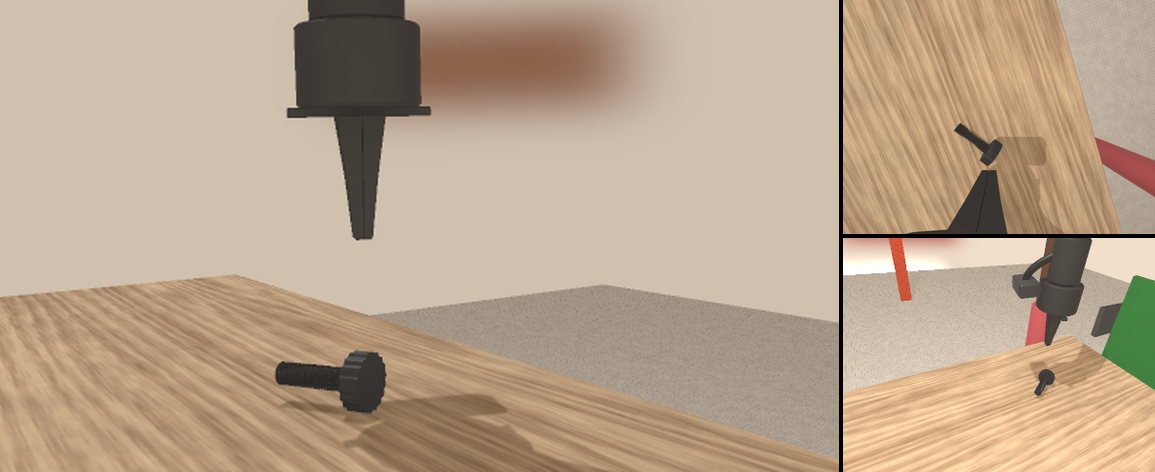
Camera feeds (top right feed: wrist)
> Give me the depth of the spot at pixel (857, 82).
8.5 inches
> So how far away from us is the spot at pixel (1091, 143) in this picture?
8.7 inches
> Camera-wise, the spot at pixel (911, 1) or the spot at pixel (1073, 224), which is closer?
the spot at pixel (911, 1)
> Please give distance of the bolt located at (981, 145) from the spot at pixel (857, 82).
8.5 inches
